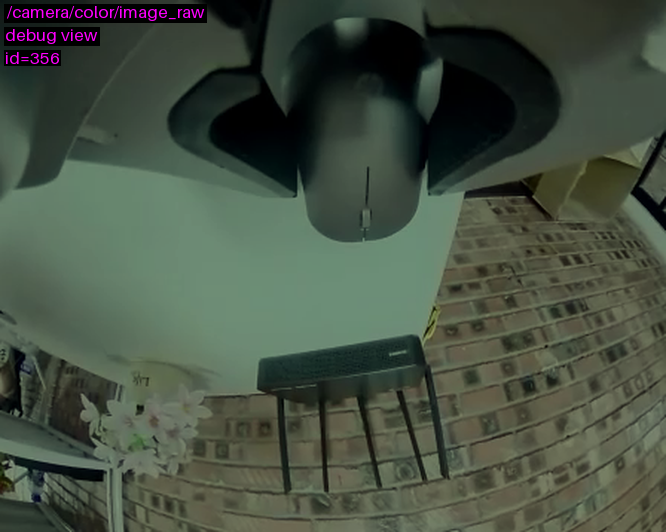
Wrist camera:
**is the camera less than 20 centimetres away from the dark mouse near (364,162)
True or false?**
true

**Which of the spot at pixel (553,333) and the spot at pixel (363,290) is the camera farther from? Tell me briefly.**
The spot at pixel (553,333) lies farther out.

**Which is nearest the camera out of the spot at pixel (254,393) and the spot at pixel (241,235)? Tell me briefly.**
Closer: the spot at pixel (241,235)

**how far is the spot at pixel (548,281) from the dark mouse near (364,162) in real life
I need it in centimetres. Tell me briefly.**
I'd say 80.3 centimetres.

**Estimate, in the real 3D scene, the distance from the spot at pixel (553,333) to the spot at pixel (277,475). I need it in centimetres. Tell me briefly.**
That's roughly 81.1 centimetres.

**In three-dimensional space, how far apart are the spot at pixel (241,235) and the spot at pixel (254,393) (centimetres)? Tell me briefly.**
Around 48.5 centimetres.

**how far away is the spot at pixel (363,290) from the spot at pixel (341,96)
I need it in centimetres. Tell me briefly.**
About 15.6 centimetres apart.

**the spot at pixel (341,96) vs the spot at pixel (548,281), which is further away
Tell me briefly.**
The spot at pixel (548,281) is the farther one.

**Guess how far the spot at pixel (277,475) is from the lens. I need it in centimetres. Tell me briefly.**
Roughly 37.3 centimetres.

